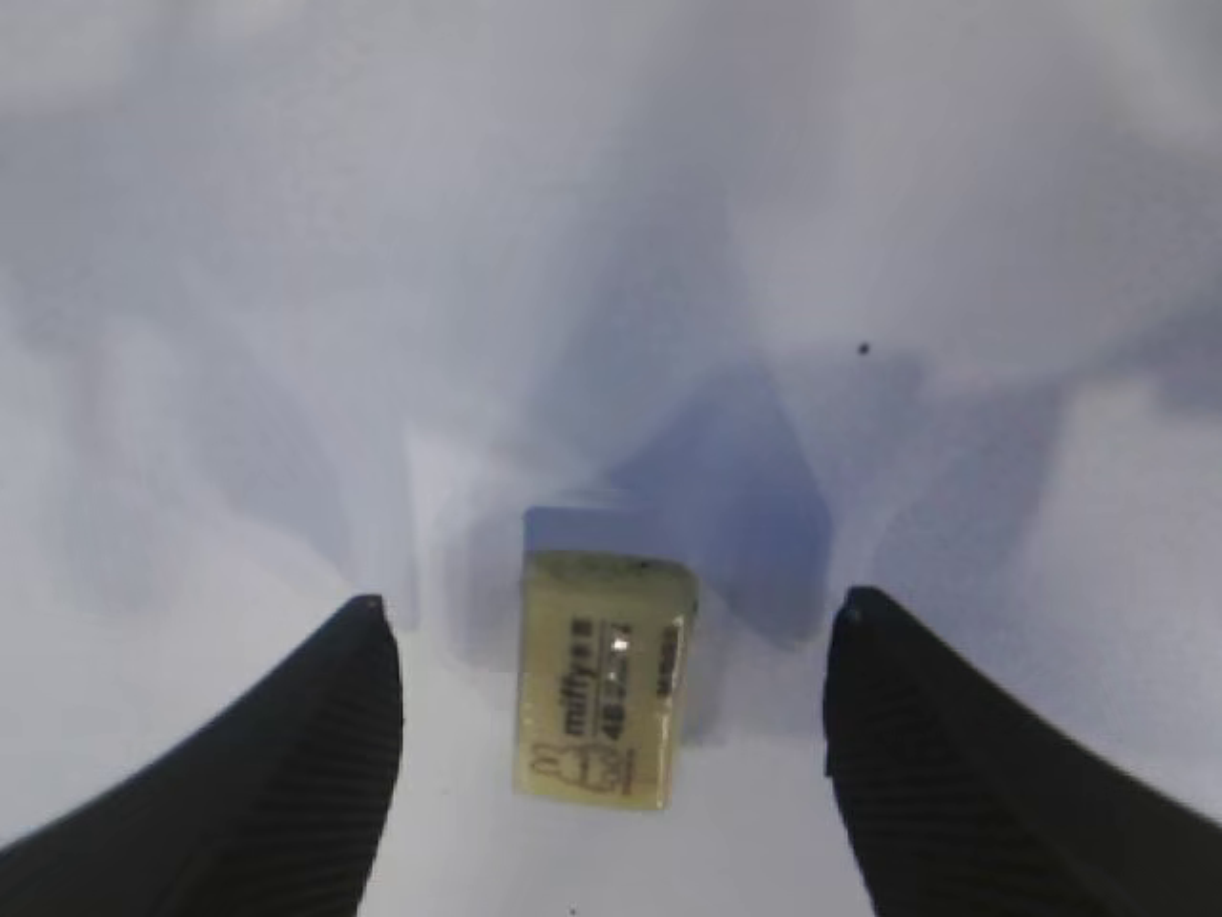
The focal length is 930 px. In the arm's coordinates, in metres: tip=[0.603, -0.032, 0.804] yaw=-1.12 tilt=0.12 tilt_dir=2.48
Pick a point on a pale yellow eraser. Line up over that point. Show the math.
Pale yellow eraser: at (602, 673)
Where the gripper would land: (605, 617)
Offset right in the image ~ 0.000 m
Offset up in the image ~ -0.004 m
Image right, in the arm's axes = (cos(yaw), sin(yaw)) = (cos(-1.12), sin(-1.12)) = (0.436, -0.900)
Image up, in the arm's axes = (-sin(yaw), cos(yaw)) = (0.900, 0.436)
Move = offset right * image right + offset up * image up = 0.000 * (0.436, -0.900) + (-0.004) * (0.900, 0.436) = (-0.004, -0.002) m
Goal = tip + move = (0.603, -0.032) + (-0.004, -0.002) = (0.599, -0.034) m
Length of the move = sqrt((-0.004)**2 + (-0.002)**2) = 0.004 m
Lined up to begin with (within 0.02 m)? 0.004 < 0.02, so yes
